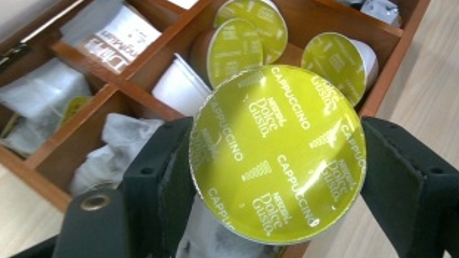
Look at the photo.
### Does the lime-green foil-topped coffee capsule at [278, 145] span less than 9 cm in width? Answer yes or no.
yes

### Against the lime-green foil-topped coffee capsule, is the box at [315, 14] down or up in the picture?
up

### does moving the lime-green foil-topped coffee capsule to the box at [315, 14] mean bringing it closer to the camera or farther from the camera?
farther

